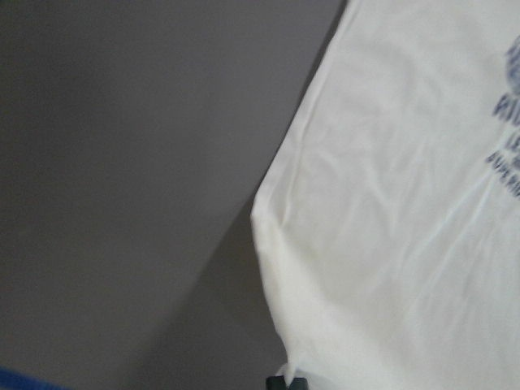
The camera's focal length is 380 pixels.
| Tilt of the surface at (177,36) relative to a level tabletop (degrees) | 0 |
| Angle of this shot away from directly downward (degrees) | 12 |
